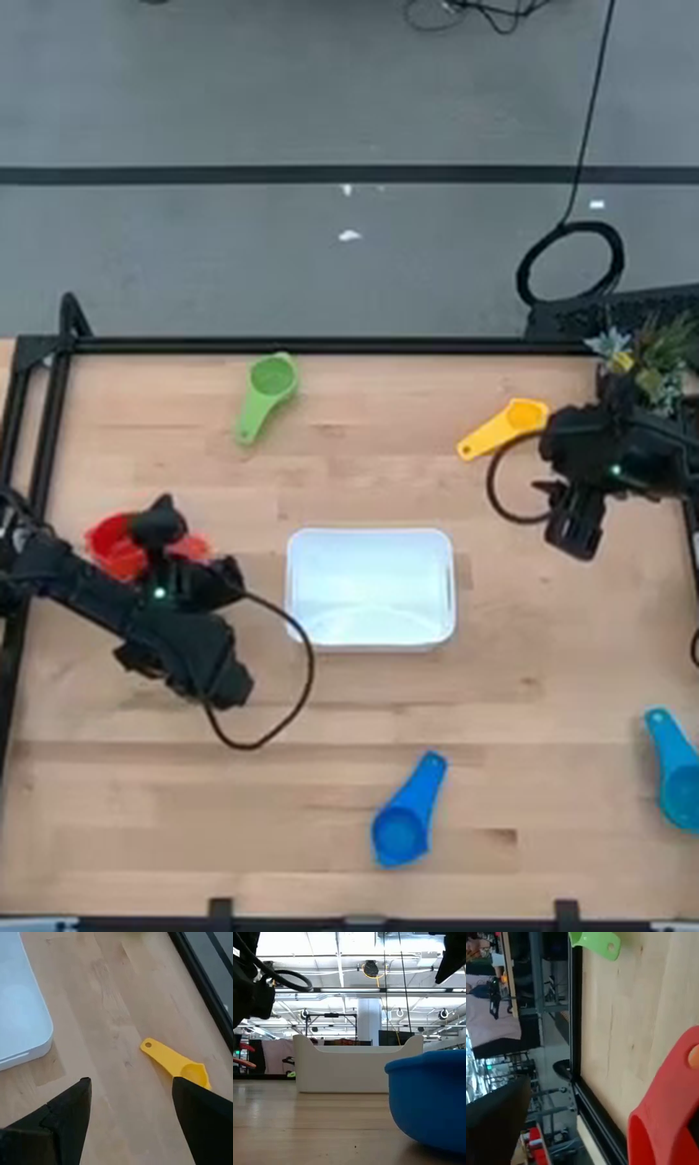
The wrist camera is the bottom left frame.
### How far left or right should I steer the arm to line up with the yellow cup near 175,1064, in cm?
9.3 cm to the right or so.

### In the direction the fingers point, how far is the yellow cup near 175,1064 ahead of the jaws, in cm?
It's 21.7 cm.

